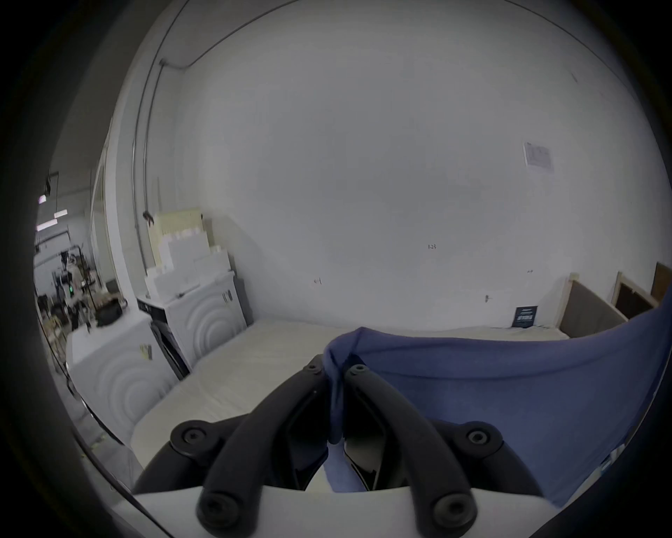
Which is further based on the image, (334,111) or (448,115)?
(334,111)

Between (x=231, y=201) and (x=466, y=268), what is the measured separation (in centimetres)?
152.7

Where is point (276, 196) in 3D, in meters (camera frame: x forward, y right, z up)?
(1.102, -0.362, 0.436)

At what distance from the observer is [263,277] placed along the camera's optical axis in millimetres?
1322

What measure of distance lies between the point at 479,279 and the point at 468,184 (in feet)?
1.592

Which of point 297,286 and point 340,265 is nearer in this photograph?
point 340,265

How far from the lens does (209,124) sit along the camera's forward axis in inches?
42.95

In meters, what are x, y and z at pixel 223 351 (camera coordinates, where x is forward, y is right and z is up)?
(0.928, -0.633, -0.454)

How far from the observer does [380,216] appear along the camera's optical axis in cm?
95.0

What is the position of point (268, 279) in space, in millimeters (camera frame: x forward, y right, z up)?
(1310, -471, -67)

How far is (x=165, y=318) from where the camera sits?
758 millimetres

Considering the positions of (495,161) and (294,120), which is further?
(294,120)

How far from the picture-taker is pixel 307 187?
3.356 ft

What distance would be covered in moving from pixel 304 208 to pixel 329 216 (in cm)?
15.9

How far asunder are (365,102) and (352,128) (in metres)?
0.165

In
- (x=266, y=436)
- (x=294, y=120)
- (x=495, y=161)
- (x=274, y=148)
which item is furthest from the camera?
(x=274, y=148)

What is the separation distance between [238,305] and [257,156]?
1.017 m

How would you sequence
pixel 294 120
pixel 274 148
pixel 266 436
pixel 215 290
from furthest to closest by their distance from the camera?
pixel 215 290 → pixel 274 148 → pixel 294 120 → pixel 266 436

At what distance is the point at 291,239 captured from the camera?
1155 mm

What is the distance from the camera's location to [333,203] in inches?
39.65

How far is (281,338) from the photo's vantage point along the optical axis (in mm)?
1043

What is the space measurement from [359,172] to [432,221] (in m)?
0.431

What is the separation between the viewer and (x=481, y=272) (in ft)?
2.798
